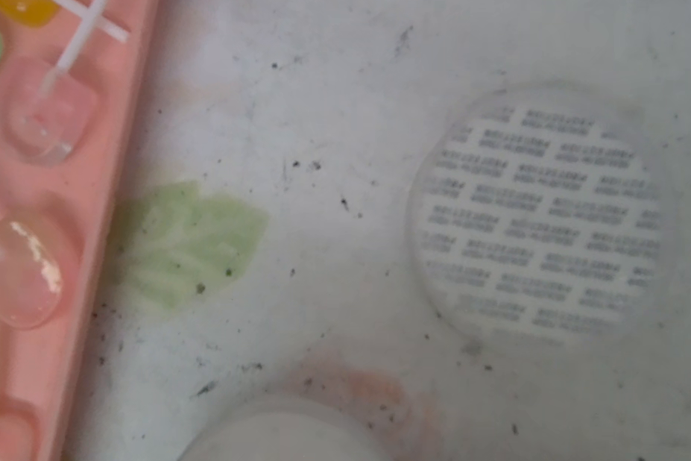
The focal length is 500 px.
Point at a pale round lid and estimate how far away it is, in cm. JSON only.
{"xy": [539, 203], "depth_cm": 11.3}
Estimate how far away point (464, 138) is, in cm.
11.4
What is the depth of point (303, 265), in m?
0.120
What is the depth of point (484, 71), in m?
0.123
